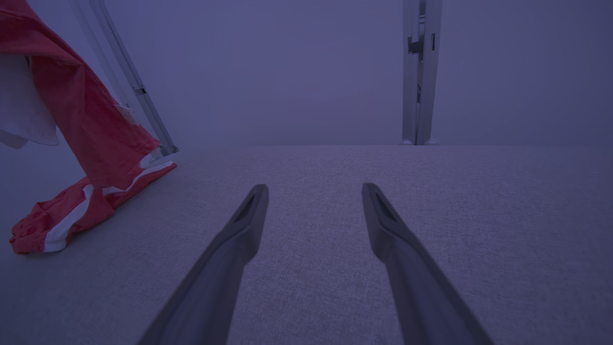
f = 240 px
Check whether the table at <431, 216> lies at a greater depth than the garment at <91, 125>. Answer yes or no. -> no
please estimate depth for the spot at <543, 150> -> The distance from the camera to the spot at <543, 150> is 0.307 m.
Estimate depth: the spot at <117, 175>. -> The spot at <117, 175> has a depth from the camera of 0.336 m.
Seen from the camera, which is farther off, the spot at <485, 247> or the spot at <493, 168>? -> Of the spot at <485, 247> and the spot at <493, 168>, the one farther from the camera is the spot at <493, 168>.
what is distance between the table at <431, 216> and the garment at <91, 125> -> As the crow flies, the table at <431, 216> to the garment at <91, 125> is 0.420 m.
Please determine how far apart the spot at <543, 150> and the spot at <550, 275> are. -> The 3D distance between the spot at <543, 150> and the spot at <550, 275> comes to 0.225 m.
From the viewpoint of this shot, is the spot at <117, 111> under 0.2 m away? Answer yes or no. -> no
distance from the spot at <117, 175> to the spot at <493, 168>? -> distance from the spot at <117, 175> to the spot at <493, 168> is roughly 0.508 m
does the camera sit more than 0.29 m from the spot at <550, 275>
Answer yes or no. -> no
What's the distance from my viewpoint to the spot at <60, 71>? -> The spot at <60, 71> lies at roughly 0.253 m from the camera.
